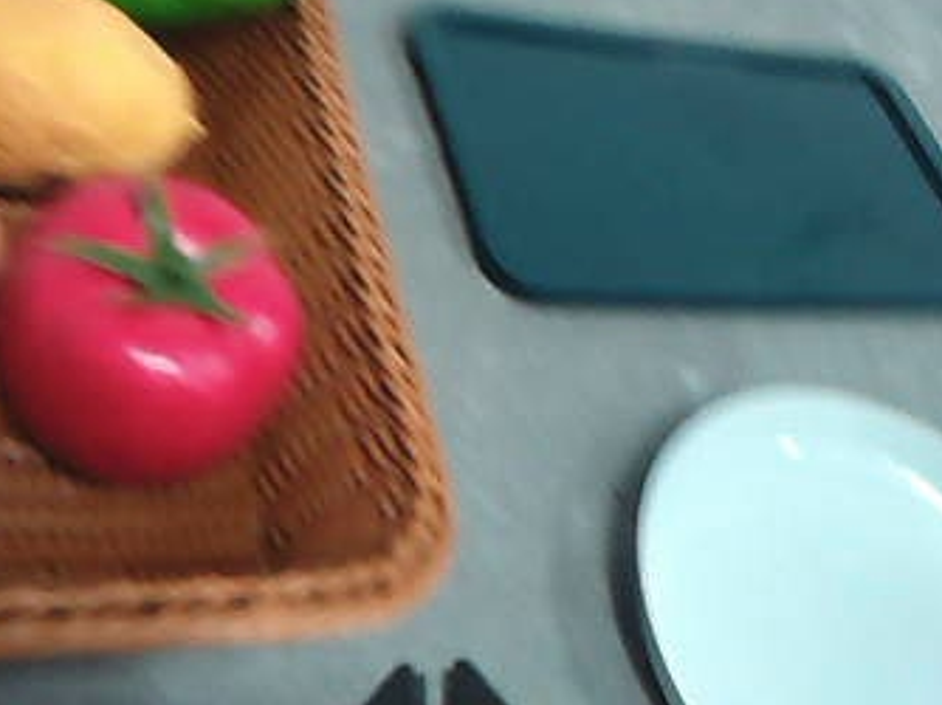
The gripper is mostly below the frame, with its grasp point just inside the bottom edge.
Right now, the brown woven wicker basket at <362, 455> is 8.8 inches from the gripper tips.
Laterally, the round red tomato at <148, 325> lies away from the gripper tips by 2.8 inches to the left.
The approach-axis offset between the TCP and the round red tomato at <148, 325> is 7.5 inches.
